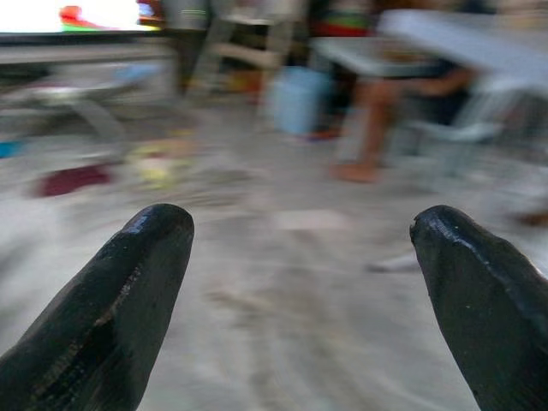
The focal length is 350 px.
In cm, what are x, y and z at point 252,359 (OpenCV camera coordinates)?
(-5.8, 40.5, 88.2)

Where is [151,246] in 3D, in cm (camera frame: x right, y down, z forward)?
(-2.7, 1.0, 7.6)

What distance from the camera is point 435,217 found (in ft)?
0.312

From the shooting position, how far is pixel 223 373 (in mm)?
851

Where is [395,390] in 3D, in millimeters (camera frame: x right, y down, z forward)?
(300, 472, 858)

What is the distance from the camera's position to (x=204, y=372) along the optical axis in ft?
2.782

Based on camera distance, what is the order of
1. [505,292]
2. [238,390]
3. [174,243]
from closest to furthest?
[505,292] → [174,243] → [238,390]

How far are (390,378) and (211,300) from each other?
1.714 ft

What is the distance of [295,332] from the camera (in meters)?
0.946

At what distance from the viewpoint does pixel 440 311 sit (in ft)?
0.294

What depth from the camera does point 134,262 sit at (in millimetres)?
70

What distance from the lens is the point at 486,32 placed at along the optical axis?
0.816m

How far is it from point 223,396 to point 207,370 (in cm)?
7.1

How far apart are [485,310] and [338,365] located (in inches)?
36.30

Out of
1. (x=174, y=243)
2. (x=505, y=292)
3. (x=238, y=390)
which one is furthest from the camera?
(x=238, y=390)

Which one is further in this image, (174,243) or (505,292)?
(174,243)

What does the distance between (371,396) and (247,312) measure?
37.8 cm

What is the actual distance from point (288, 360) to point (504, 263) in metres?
0.910

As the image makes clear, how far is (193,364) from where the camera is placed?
86.0cm

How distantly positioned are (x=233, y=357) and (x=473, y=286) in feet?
2.970

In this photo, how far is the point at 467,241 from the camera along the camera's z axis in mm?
78
